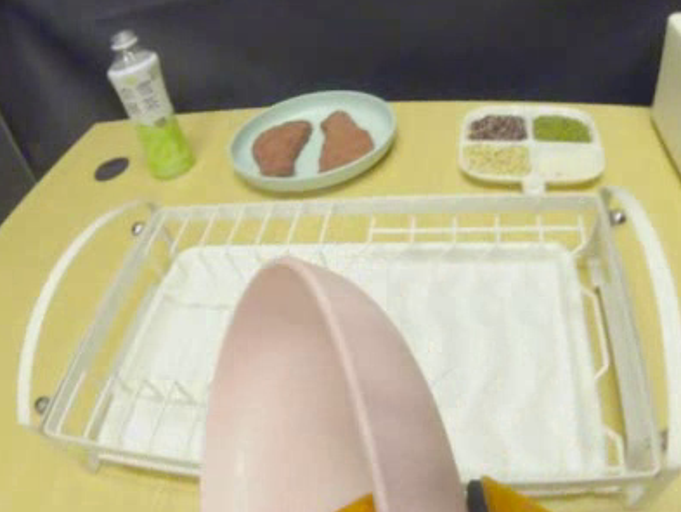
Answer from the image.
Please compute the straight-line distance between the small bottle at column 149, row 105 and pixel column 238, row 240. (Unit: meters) 0.230 m
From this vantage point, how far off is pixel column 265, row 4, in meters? 0.740 m
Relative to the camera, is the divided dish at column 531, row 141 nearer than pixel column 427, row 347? No
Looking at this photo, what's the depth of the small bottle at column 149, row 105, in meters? 0.609 m
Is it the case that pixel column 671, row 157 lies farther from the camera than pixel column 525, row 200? Yes
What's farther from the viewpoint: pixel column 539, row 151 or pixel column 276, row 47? Pixel column 276, row 47
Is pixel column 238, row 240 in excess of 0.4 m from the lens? Yes
